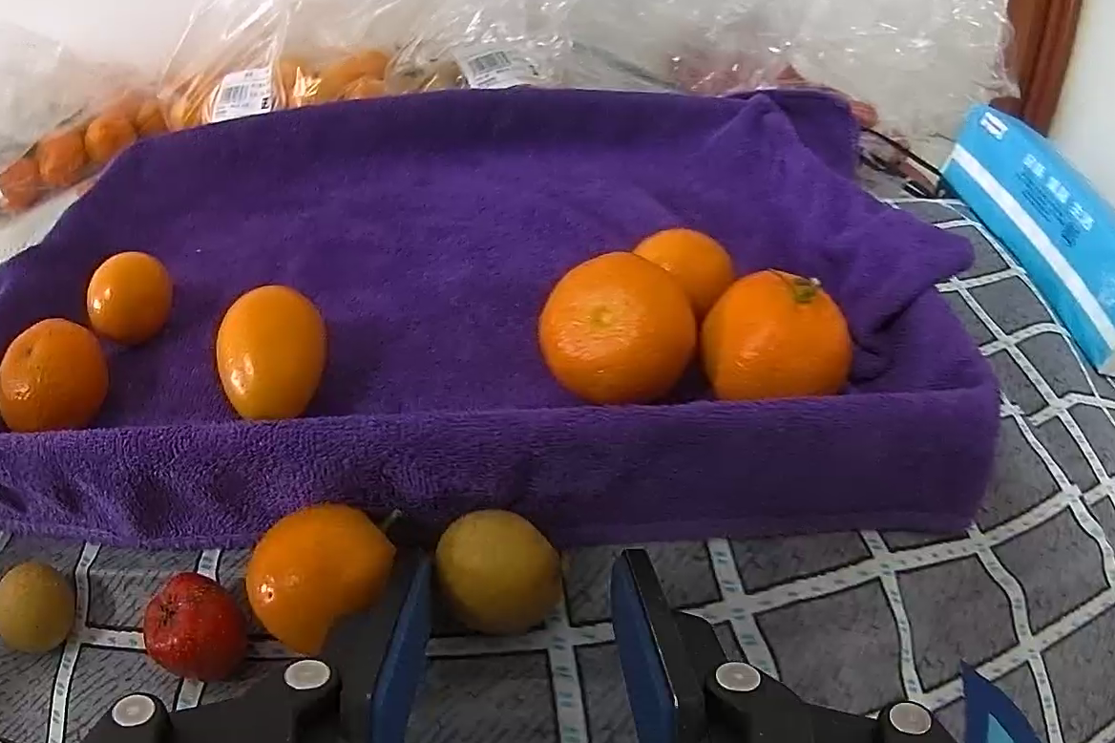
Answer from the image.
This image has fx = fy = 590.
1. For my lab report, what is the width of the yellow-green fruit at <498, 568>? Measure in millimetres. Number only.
27
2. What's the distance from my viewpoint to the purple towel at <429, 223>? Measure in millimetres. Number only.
224
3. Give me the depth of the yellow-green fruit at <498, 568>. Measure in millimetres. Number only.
110
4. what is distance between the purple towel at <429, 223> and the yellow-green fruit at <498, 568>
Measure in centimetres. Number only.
15.8
